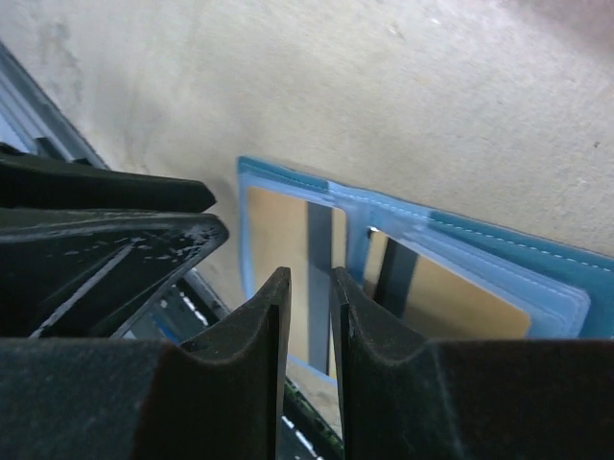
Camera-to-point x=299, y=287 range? 6.9 inches.
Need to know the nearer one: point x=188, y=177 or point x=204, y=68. Point x=204, y=68.
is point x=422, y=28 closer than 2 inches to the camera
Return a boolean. False
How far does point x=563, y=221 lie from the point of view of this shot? 3.9 inches.
